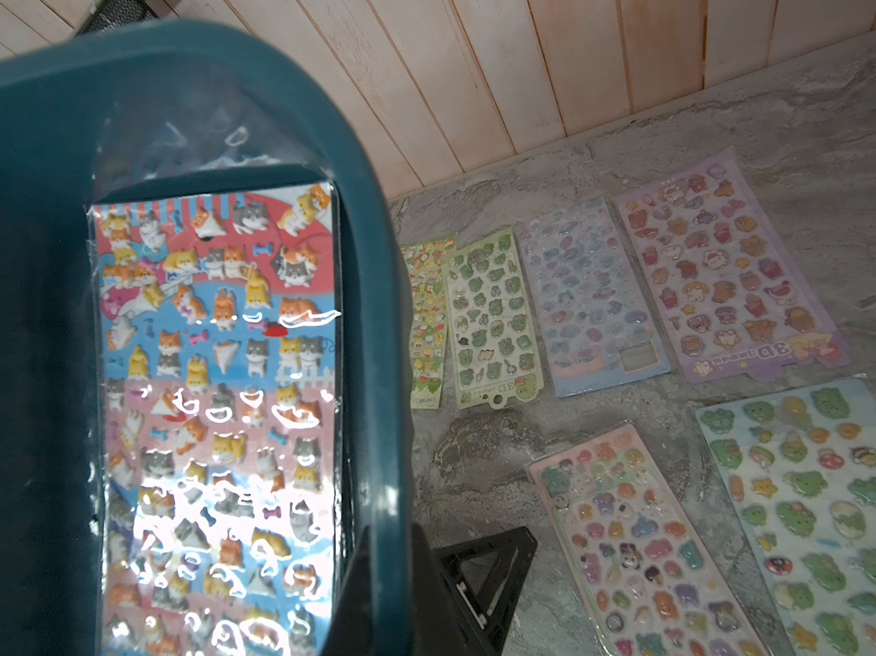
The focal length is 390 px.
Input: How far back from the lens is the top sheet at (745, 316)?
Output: Roughly 314 millimeters from the viewpoint.
